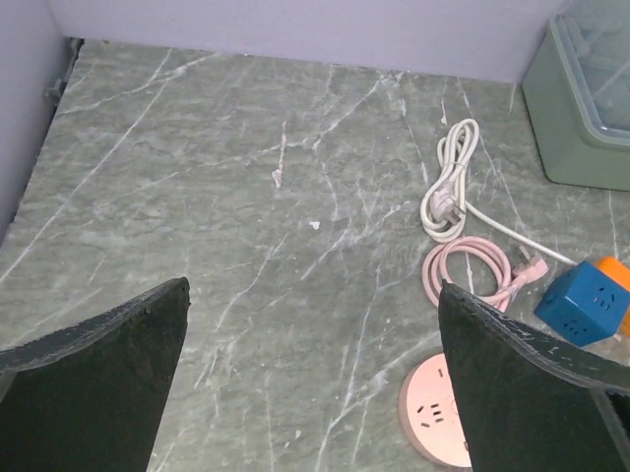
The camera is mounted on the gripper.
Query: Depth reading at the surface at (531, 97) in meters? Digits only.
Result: 0.601
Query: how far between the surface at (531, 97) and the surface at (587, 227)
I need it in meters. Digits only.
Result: 0.206
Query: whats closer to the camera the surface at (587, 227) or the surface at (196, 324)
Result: surface at (196, 324)
